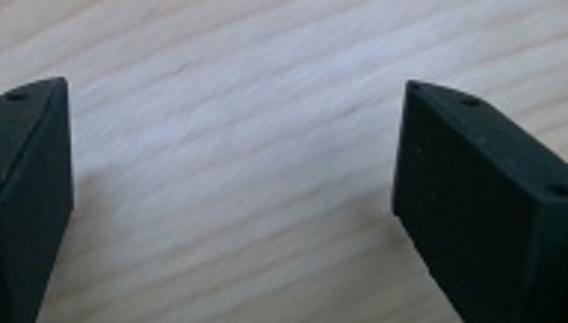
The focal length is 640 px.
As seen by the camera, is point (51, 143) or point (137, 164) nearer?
point (51, 143)

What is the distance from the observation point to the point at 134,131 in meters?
0.119

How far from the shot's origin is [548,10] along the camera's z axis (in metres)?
0.143

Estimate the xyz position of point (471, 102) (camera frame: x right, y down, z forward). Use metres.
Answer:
(0.025, -0.008, 0.093)

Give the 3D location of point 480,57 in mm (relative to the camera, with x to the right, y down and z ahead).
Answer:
(39, -21, 136)

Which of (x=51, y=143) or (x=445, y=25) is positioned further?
(x=445, y=25)

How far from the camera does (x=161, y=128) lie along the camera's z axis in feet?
0.393

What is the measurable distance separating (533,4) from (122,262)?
10.0cm

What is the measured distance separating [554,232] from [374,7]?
0.248 feet

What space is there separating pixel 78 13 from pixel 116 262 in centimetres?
5.1

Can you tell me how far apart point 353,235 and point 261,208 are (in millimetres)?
17

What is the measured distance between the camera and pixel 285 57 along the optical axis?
5.09 inches

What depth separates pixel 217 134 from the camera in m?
0.121

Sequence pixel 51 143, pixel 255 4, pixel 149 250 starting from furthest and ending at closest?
1. pixel 255 4
2. pixel 149 250
3. pixel 51 143

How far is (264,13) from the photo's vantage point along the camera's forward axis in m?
0.132

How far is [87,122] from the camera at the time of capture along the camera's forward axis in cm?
11.8

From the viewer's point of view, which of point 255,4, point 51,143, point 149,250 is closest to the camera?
point 51,143

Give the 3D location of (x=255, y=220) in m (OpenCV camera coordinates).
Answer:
(-0.005, 0.010, 0.117)

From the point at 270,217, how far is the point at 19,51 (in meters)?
0.059

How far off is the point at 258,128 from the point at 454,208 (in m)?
0.046

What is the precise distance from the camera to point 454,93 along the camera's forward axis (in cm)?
9.5

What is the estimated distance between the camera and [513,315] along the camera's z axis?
7.7cm
